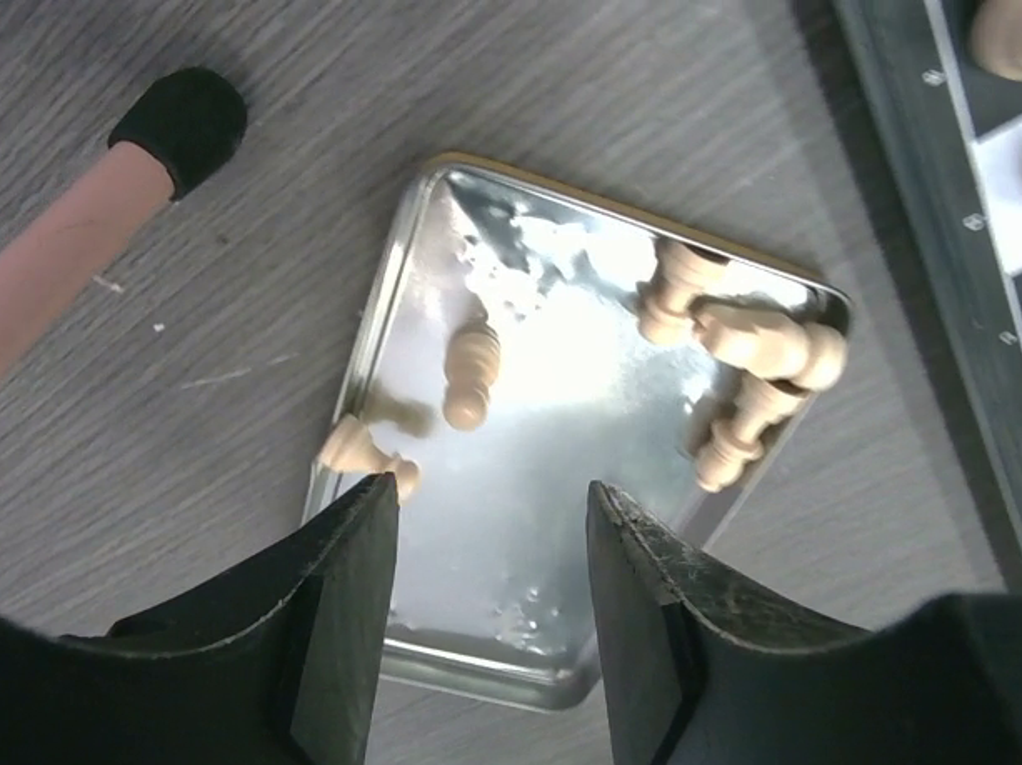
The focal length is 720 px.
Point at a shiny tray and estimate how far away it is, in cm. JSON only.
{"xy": [519, 250], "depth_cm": 18.1}
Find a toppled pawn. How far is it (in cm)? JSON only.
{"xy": [352, 454], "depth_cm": 19.8}
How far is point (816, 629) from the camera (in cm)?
7.0
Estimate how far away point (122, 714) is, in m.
0.05
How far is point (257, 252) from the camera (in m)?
0.18
